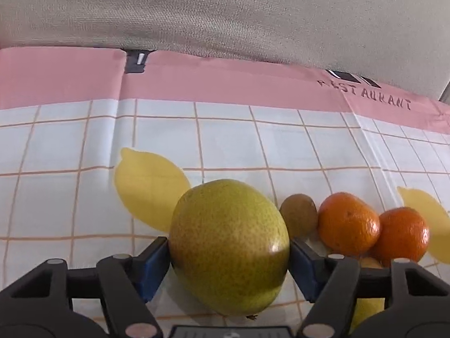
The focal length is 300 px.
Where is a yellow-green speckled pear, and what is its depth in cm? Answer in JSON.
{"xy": [228, 238], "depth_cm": 12.0}
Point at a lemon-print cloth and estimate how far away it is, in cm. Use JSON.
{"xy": [70, 154], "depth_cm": 19.9}
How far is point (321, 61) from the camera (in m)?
0.380
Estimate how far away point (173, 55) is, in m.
0.303
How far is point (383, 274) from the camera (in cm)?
9.1
